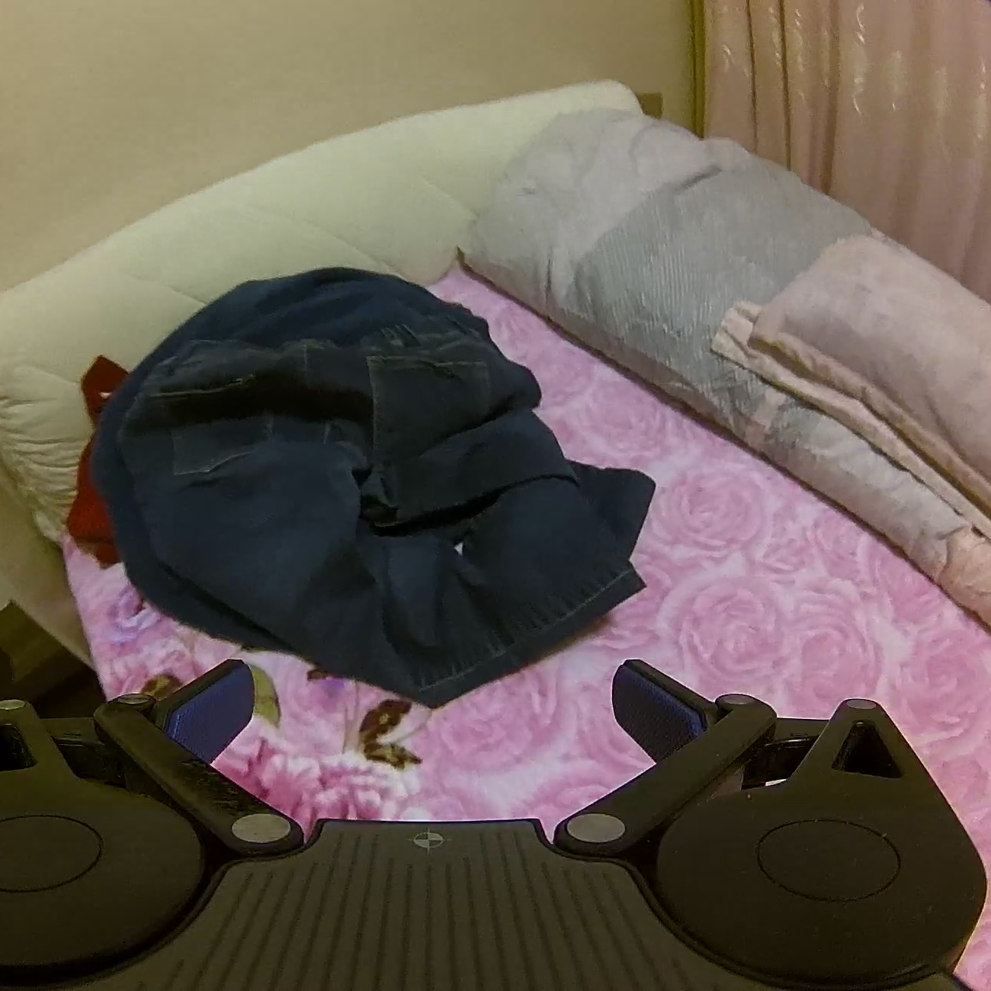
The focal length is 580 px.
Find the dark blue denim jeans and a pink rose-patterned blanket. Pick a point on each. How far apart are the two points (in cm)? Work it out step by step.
Dark blue denim jeans: pixel (329, 473), depth ~ 49.8 cm
Pink rose-patterned blanket: pixel (770, 597), depth ~ 47.0 cm
Offset across the image ~ 42.7 cm
Depth offset = 49.8 - 47.0 = 2.8 cm
Total distance = sqrt(offset across the image**2 + depth offset**2) = sqrt(42.7**2 + 2.8**2) = 42.8 cm
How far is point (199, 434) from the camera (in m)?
0.535
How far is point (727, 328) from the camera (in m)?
0.552
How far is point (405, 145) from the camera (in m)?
0.718
